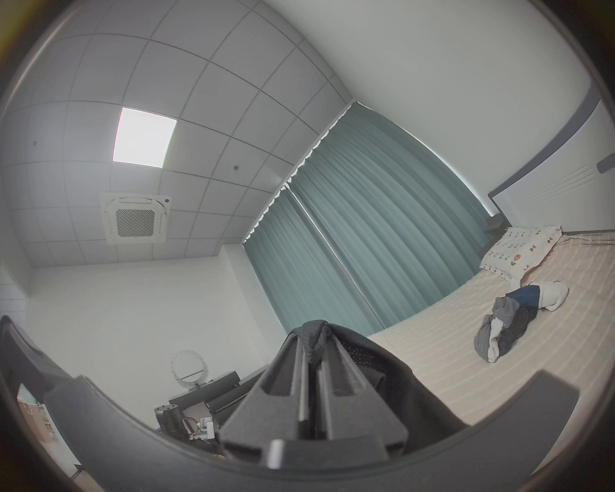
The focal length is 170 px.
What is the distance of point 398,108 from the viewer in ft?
4.012

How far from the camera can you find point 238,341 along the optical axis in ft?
8.194

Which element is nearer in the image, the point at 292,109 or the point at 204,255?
the point at 292,109

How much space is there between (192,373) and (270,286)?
1.932 m

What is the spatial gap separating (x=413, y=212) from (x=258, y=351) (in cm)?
306.1

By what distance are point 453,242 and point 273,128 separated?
7.975 ft

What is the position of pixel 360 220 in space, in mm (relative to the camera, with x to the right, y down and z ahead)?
(658, -320, 1982)

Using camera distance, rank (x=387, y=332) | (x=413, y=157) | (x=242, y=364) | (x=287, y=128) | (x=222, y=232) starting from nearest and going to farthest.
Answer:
(x=387, y=332)
(x=413, y=157)
(x=287, y=128)
(x=242, y=364)
(x=222, y=232)

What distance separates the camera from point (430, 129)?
42.71 inches

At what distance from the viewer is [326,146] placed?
220.0 cm

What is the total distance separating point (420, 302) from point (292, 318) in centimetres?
197.1

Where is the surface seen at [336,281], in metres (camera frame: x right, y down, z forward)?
(0.397, 0.474, 2.201)

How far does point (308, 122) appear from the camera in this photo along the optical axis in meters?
1.931

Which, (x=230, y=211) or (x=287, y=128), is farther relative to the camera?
(x=230, y=211)

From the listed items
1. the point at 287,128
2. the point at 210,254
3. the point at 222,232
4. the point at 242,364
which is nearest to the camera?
the point at 287,128

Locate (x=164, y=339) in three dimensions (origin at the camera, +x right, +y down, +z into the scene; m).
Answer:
(-2.121, 1.385, 1.797)

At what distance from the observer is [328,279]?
2.277 metres

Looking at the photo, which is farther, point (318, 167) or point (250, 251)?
point (250, 251)

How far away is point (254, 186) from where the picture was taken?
7.966ft

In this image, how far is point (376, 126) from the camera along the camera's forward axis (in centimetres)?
175.5

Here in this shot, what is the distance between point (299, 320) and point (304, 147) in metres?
2.718

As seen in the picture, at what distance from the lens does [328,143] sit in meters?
2.180

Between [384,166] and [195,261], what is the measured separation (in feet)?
11.710
